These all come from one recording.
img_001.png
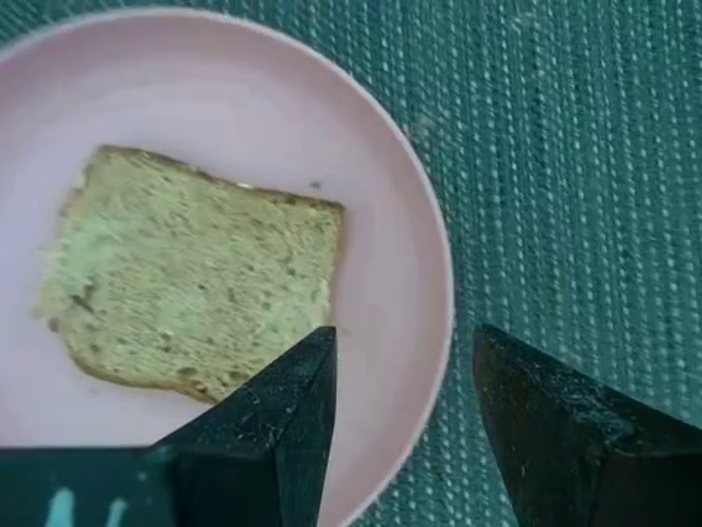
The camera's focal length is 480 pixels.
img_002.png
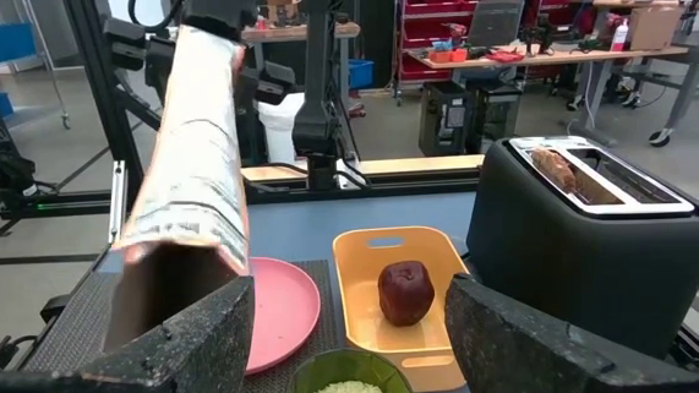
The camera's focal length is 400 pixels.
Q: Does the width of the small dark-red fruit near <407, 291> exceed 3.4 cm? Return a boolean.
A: true
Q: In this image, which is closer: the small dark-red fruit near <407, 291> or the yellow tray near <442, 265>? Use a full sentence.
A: Measured from the camera, the closer of the small dark-red fruit near <407, 291> and the yellow tray near <442, 265> is the small dark-red fruit.
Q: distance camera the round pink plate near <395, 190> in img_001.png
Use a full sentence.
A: Along the camera's viewing axis, the round pink plate near <395, 190> in img_001.png is 18.2 cm out.
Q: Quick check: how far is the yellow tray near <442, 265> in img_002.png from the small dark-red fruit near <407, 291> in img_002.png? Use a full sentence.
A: The yellow tray near <442, 265> in img_002.png and the small dark-red fruit near <407, 291> in img_002.png sit about 9.3 cm from each other.
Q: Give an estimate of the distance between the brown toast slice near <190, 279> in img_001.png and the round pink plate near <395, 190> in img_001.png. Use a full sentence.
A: The brown toast slice near <190, 279> in img_001.png and the round pink plate near <395, 190> in img_001.png sit about 8.7 cm from each other.
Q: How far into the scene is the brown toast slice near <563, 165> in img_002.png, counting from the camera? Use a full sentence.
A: The brown toast slice near <563, 165> in img_002.png sits 39.3 cm from the camera.
